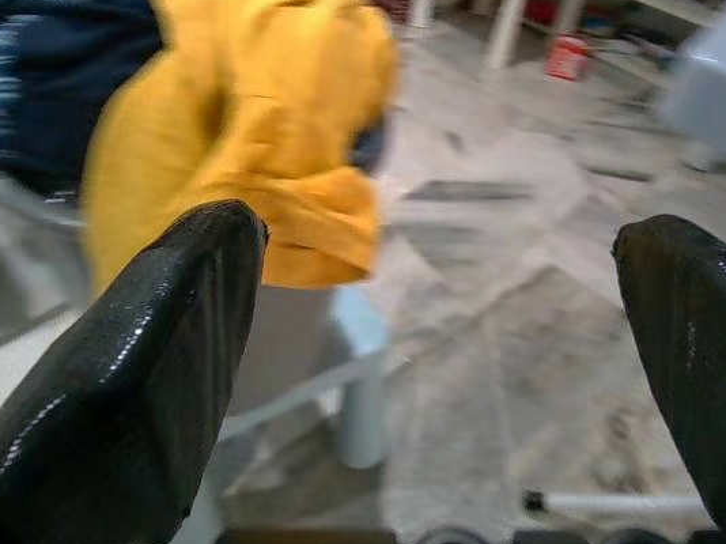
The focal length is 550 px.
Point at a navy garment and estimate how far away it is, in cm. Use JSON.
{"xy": [76, 55], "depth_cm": 32.9}
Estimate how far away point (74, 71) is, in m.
0.33
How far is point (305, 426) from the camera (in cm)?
90.6
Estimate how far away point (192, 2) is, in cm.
36.6
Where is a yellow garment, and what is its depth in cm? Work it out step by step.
Location: (260, 91)
Edges: (99, 123), (349, 150)
Size in the image = √((349 - 99)² + (150 - 123)²) = 251 px
Actual size ≈ 14.9 cm
Distance = focal length × actual size / size in the image = 550 × 14.9 / 251 = 32.6 cm
